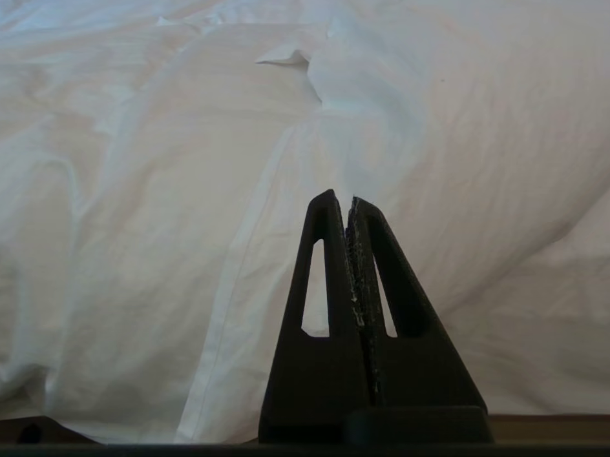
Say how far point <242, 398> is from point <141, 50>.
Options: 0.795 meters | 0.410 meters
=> 0.410 meters
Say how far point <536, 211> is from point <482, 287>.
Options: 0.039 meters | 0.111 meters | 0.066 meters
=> 0.066 meters
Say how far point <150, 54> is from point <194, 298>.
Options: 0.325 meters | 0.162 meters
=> 0.325 meters
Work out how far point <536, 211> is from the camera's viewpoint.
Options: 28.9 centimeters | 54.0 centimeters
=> 28.9 centimeters
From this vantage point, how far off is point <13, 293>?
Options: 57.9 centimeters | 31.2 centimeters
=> 31.2 centimeters
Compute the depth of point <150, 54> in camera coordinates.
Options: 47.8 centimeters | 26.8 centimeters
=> 47.8 centimeters
